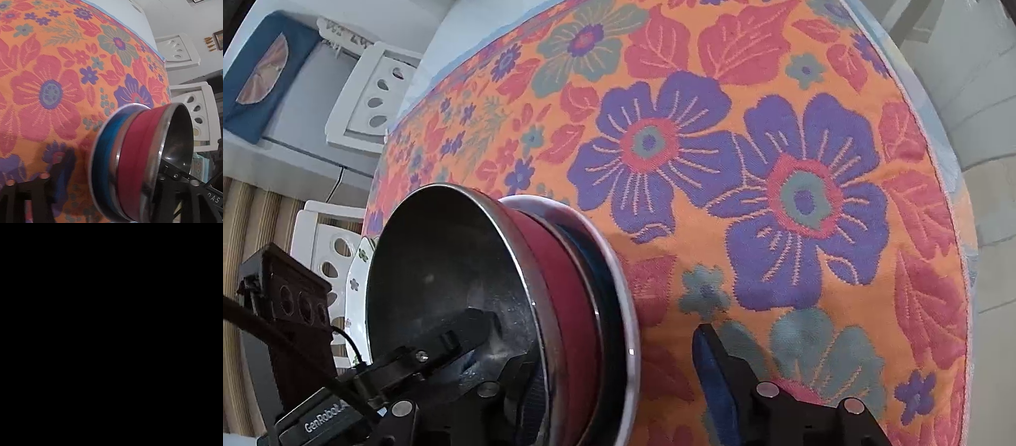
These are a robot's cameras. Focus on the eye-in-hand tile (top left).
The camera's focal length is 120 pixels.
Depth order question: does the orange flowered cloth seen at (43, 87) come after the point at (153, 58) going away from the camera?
nope
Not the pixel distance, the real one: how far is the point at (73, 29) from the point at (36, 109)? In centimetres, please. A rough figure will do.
about 16 cm
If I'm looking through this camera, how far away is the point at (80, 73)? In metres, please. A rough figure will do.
about 0.17 m
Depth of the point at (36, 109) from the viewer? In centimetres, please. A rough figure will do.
about 12 cm
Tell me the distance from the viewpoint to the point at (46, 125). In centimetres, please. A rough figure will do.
about 12 cm
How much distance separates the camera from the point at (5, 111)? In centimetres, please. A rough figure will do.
about 9 cm
